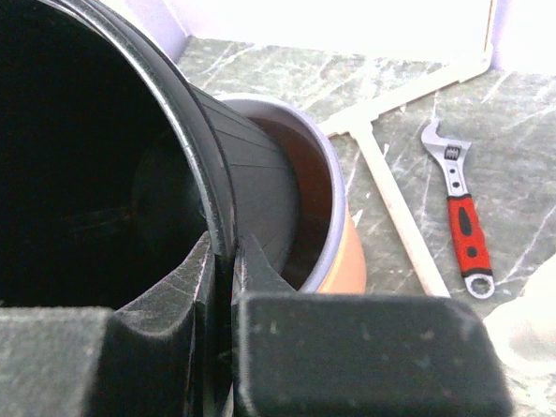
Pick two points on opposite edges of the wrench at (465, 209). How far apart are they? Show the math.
True span ≈ 21.9 cm
Edge pixels: (445, 138), (491, 294)
Apparent span = √((491 - 445)² + (294 - 138)²) = 163 px
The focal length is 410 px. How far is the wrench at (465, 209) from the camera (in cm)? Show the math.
Depth = focal length × true span / apparent span = 410 × 21.9 / 163 = 55.1 cm
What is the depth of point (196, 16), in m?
0.861
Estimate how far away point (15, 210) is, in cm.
23.5
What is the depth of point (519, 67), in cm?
58.4
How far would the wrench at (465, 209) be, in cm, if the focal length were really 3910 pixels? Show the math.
Depth = focal length × true span / apparent span = 3910 × 21.9 / 163 = 525.3 cm
